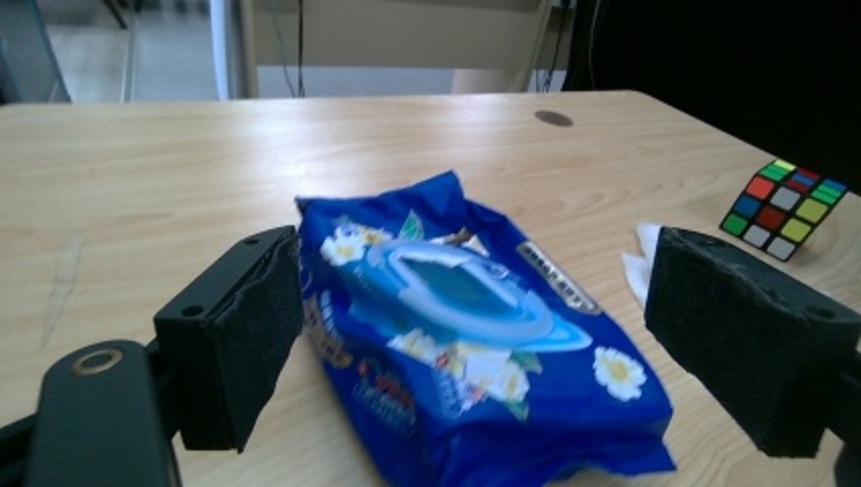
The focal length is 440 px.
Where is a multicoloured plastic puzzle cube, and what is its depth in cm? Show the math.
Location: (786, 199)
Endpoints: (757, 246), (807, 170)
Size in pixels = sqrt((807 - 757)^2 + (246 - 170)^2) = 91 px
Actual size: about 7.1 cm
Depth = focal length * actual size / size in pixels = 440 * 7.1 / 91 = 34.3 cm
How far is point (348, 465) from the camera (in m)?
0.178
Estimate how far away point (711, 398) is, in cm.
23.4
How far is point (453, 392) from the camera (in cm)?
15.3
